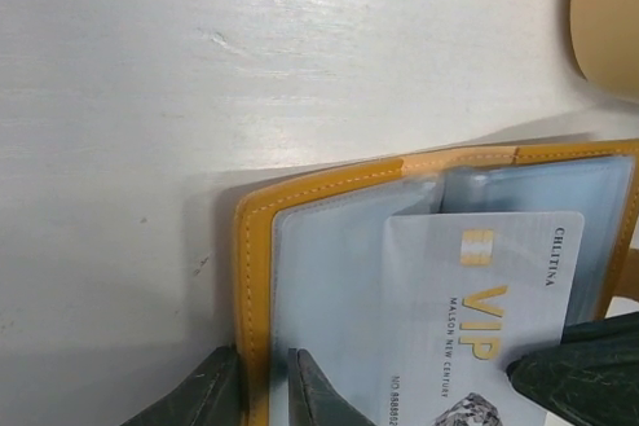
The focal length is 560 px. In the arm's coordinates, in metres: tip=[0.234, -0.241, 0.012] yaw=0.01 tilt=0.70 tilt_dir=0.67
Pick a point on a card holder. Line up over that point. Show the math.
Card holder: pixel (252, 237)
Going straight down, the gripper lands at: (265, 357)
Offset right in the picture ≈ -0.002 m
Offset up in the picture ≈ 0.034 m
Picture right, in the arm's axes = (cos(yaw), sin(yaw)) = (cos(0.01), sin(0.01)) = (1.000, 0.010)
Picture up, in the arm's axes = (-sin(yaw), cos(yaw)) = (-0.010, 1.000)
Move = offset right · picture right + offset up · picture up = -0.002 · (1.000, 0.010) + 0.034 · (-0.010, 1.000) = (-0.002, 0.034) m
Goal = tip + move = (0.234, -0.241) + (-0.002, 0.034) = (0.232, -0.207) m
Distance to move = √((-0.002)² + 0.034²) = 0.034 m
Lined up before the move (within 0.02 m)? 0.034 ≥ 0.02, so no
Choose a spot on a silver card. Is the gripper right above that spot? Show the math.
Silver card: pixel (472, 326)
Going straight down, the gripper lands at: (265, 357)
Offset right in the picture ≈ 0.066 m
Offset up in the picture ≈ -0.006 m (measured in the arm's xy plane; from this camera angle, the point appears above the landing spot)
Picture right, in the arm's axes = (cos(yaw), sin(yaw)) = (cos(0.01), sin(0.01)) = (1.000, 0.010)
Picture up, in the arm's axes = (-sin(yaw), cos(yaw)) = (-0.010, 1.000)
Move = offset right · picture right + offset up · picture up = 0.066 · (1.000, 0.010) + (-0.006) · (-0.010, 1.000) = (0.066, -0.005) m
Goal = tip + move = (0.234, -0.241) + (0.066, -0.005) = (0.300, -0.246) m
Distance to move = √(0.066² + (-0.005)²) = 0.066 m
Lined up (within 0.02 m)? 0.066 ≥ 0.02, so no
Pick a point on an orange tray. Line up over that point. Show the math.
Orange tray: pixel (634, 44)
Going straight down, the gripper lands at: (265, 357)
Offset right in the picture ≈ 0.109 m
Offset up in the picture ≈ 0.073 m
Picture right, in the arm's axes = (cos(yaw), sin(yaw)) = (cos(0.01), sin(0.01)) = (1.000, 0.010)
Picture up, in the arm's axes = (-sin(yaw), cos(yaw)) = (-0.010, 1.000)
Move = offset right · picture right + offset up · picture up = 0.109 · (1.000, 0.010) + 0.073 · (-0.010, 1.000) = (0.108, 0.074) m
Goal = tip + move = (0.234, -0.241) + (0.108, 0.074) = (0.342, -0.167) m
Distance to move = √(0.108² + 0.074²) = 0.131 m
Lined up before the move (within 0.02 m)? 0.131 ≥ 0.02, so no
